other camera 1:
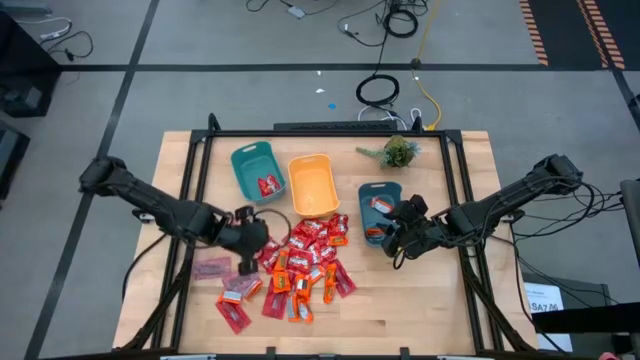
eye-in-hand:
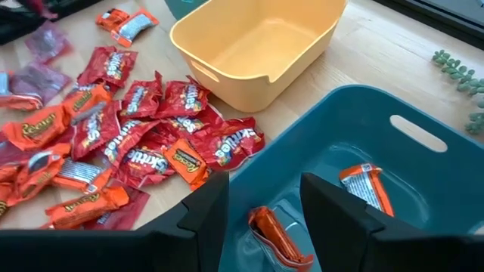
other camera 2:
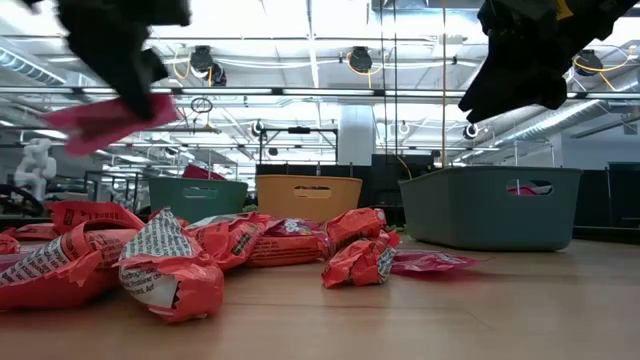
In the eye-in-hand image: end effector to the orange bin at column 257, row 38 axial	31.8 centimetres
